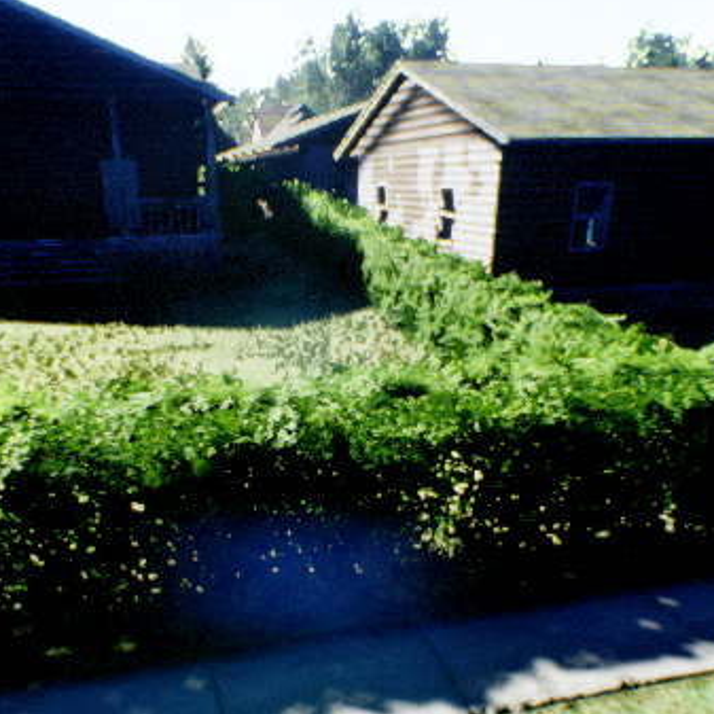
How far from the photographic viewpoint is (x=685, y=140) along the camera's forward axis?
16575 mm

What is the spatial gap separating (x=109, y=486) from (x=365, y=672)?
245 cm

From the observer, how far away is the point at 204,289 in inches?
696

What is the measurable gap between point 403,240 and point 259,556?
13.1 meters

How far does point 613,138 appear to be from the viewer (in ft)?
52.2

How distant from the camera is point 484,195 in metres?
17.3

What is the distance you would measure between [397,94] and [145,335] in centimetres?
1231

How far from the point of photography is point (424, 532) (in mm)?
7382

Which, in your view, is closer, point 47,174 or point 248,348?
point 248,348

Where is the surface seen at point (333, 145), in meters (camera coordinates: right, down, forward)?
(-1.15, -8.84, 30.36)

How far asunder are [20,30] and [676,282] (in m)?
17.7

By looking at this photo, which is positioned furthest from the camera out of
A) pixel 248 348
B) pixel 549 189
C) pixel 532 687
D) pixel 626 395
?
pixel 549 189

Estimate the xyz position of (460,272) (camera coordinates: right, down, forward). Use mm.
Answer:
(2023, -1619, 14230)

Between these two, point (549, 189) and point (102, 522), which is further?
point (549, 189)

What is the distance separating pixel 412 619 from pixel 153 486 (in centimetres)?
255

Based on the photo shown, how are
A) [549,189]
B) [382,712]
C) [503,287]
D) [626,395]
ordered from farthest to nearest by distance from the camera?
1. [549,189]
2. [503,287]
3. [626,395]
4. [382,712]

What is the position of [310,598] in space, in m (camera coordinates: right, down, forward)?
(-0.41, 2.08, 5.57)

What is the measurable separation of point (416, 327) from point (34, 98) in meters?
11.3

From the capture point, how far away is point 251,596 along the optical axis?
5.32 metres

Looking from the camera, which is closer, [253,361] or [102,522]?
[102,522]

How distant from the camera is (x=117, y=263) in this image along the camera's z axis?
17998 mm

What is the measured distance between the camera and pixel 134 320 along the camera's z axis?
15.1 meters

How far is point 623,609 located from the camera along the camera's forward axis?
6.05 meters
